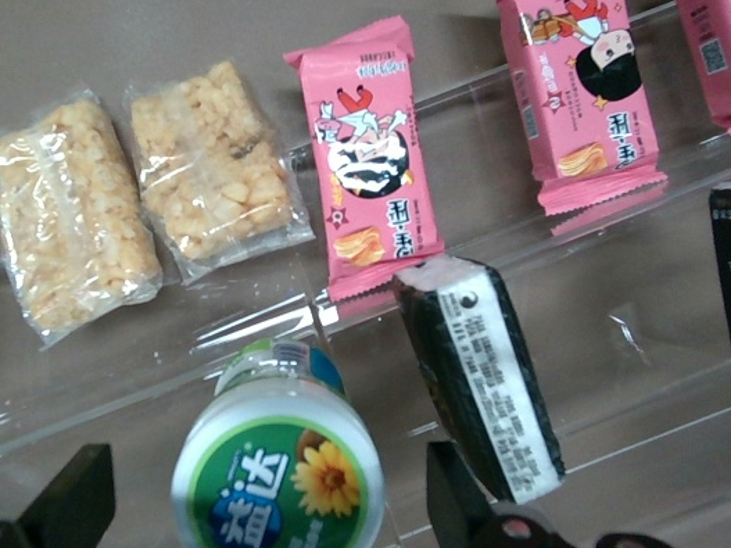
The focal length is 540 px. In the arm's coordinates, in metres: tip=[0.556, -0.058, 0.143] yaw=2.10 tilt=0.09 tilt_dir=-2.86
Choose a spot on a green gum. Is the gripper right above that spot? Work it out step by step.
Green gum: at (278, 497)
Where the gripper would land: (275, 448)
Offset right in the image ≈ 0.002 m
Offset up in the image ≈ -0.004 m
Image right, in the arm's axes = (cos(yaw), sin(yaw)) = (cos(2.10), sin(2.10)) = (-0.505, 0.863)
Image up, in the arm's axes = (-sin(yaw), cos(yaw)) = (-0.863, -0.505)
Move = offset right × image right + offset up × image up = 0.002 × (-0.505, 0.863) + (-0.004) × (-0.863, -0.505) = (0.002, 0.004) m
New position = tip + move = (0.556, -0.058) + (0.002, 0.004) = (0.558, -0.054) m
Distance to move = √(0.002² + 0.004²) = 0.004 m
Lined up (within 0.02 m)? 0.004 < 0.02, so yes
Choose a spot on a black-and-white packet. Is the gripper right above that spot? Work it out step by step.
Black-and-white packet: at (479, 378)
Where the gripper would land: (275, 448)
Offset right in the image ≈ 0.063 m
Offset up in the image ≈ 0.016 m
Image right, in the arm's axes = (cos(yaw), sin(yaw)) = (cos(2.10), sin(2.10)) = (-0.505, 0.863)
Image up, in the arm's axes = (-sin(yaw), cos(yaw)) = (-0.863, -0.505)
Move = offset right × image right + offset up × image up = 0.063 × (-0.505, 0.863) + 0.016 × (-0.863, -0.505) = (-0.046, 0.046) m
New position = tip + move = (0.556, -0.058) + (-0.046, 0.046) = (0.510, -0.012) m
Distance to move = √((-0.046)² + 0.046²) = 0.065 m
Lined up (within 0.02 m)? 0.065 ≥ 0.02, so no
